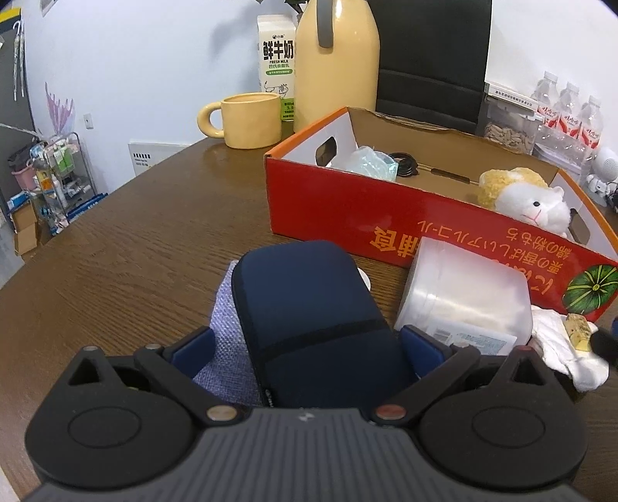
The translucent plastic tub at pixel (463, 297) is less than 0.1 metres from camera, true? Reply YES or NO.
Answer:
NO
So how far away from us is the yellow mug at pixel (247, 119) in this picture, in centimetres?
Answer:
38.3
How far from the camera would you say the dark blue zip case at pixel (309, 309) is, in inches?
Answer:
5.2
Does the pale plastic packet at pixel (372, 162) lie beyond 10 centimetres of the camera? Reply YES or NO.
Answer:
YES
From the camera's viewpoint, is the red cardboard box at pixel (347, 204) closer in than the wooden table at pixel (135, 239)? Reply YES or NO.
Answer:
YES
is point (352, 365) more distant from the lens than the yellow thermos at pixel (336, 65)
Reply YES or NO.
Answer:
NO
